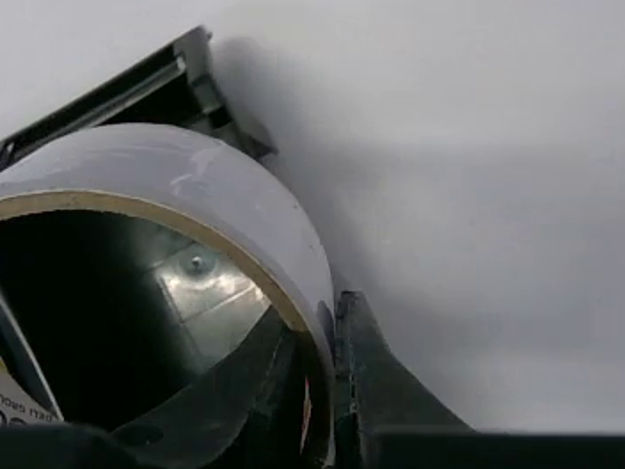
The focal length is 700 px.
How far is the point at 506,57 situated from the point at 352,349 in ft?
0.815

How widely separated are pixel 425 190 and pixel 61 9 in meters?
0.204

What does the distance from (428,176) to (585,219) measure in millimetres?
74

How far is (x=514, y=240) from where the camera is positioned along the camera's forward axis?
317 mm

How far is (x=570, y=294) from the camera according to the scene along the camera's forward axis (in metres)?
0.313

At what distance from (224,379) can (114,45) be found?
0.951ft

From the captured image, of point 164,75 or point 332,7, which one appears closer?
point 164,75

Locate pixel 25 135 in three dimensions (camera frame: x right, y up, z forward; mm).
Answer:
(-128, 44, 317)

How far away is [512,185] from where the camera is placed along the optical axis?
1.042 ft

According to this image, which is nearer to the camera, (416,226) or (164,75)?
(164,75)

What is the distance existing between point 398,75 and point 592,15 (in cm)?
9.3

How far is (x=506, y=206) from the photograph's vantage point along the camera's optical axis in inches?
12.51

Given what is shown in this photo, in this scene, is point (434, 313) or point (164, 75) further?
point (434, 313)

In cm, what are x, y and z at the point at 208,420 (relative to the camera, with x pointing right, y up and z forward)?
(-1.2, -2.1, 8.1)

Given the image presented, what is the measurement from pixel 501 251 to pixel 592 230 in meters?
0.042

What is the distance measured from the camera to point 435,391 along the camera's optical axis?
323 millimetres

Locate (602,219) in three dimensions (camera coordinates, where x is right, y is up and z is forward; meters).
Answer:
(0.133, 0.007, 0.311)

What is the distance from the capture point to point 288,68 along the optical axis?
335 mm

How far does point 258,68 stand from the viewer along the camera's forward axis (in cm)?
33.7

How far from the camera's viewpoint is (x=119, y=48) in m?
0.348

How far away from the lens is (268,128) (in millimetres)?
336
